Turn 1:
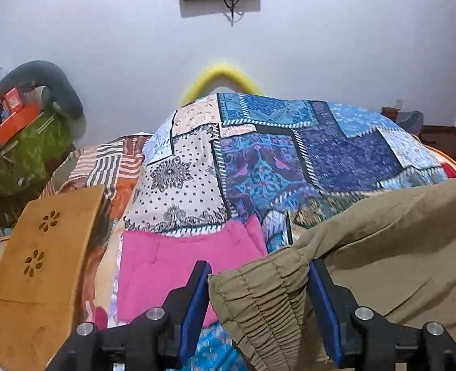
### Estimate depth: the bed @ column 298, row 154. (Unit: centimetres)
about 54.5 cm

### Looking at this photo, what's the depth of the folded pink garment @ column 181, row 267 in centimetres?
about 37.9 cm

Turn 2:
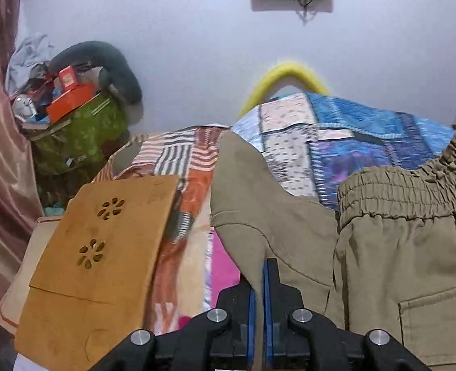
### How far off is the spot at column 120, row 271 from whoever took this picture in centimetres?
about 41.5 cm

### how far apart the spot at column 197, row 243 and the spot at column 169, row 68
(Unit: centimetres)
about 115.9 cm

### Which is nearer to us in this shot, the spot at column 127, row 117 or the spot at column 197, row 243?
the spot at column 197, row 243

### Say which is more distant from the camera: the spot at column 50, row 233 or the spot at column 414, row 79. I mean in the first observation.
the spot at column 414, row 79

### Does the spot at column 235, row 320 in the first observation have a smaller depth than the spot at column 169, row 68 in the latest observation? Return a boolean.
true

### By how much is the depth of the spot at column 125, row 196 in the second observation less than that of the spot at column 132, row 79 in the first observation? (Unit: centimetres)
65.5 cm

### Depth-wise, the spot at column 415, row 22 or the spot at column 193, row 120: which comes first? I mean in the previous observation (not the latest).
the spot at column 193, row 120

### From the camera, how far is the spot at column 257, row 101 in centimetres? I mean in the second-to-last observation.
about 66.5 cm

